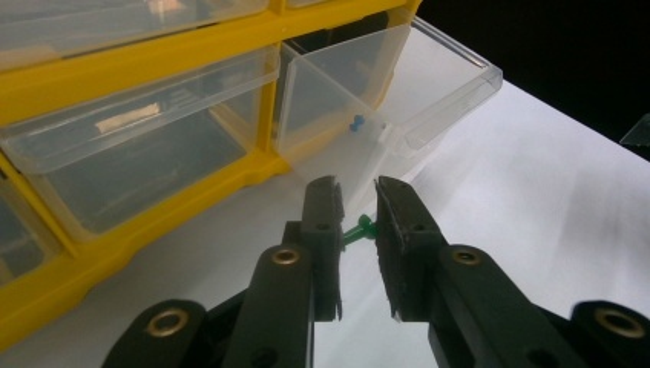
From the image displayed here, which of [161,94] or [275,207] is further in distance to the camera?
[275,207]

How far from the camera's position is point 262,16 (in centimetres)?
15.7

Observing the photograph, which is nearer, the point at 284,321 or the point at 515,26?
the point at 284,321

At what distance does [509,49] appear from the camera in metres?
0.650

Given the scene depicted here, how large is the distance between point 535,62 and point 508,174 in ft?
1.445

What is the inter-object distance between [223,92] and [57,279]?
0.384ft

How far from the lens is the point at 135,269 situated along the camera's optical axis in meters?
0.187

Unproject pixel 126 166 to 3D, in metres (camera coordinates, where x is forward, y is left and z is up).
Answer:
(0.158, 0.095, 0.009)

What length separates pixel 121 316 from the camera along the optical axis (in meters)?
0.172

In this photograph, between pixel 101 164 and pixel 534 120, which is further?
pixel 534 120

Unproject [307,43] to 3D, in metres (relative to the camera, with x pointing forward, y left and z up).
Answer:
(0.191, 0.010, 0.081)

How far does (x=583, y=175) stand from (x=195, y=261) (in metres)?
0.379

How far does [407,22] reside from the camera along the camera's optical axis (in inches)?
9.36

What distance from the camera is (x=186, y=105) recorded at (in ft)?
0.471

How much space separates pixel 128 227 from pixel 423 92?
0.219 metres

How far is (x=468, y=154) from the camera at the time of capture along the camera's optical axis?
323 millimetres

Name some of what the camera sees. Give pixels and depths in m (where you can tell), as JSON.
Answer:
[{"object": "green pushpin", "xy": [361, 227]}, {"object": "pulled-out clear drawer", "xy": [391, 100]}, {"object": "blue pin", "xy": [356, 123], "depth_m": 0.163}]

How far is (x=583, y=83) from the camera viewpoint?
0.585 meters
